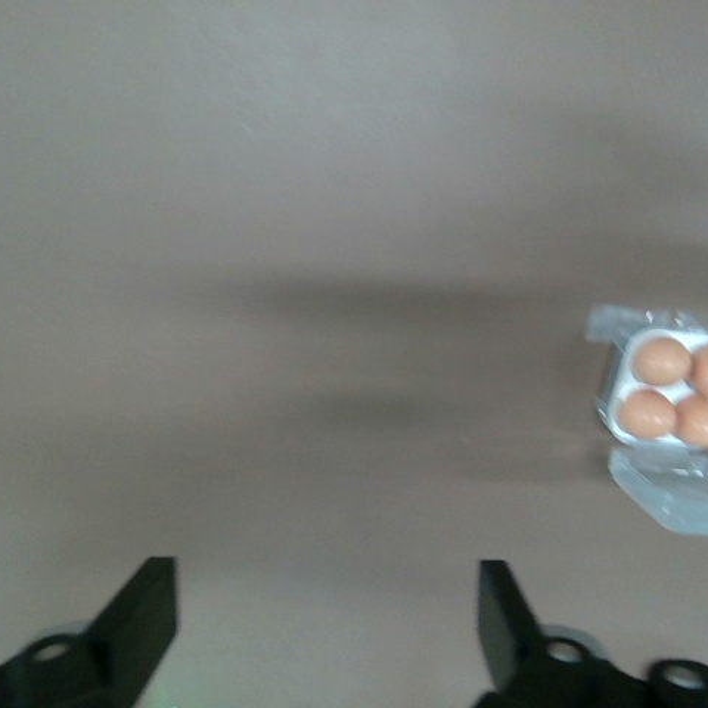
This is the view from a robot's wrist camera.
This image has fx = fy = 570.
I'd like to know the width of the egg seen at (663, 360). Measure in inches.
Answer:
1.8 inches
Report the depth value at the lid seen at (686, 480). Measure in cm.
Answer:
45.3 centimeters
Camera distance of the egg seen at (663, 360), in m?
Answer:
0.440 meters
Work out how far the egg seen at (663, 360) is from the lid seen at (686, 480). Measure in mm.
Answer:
100 millimeters
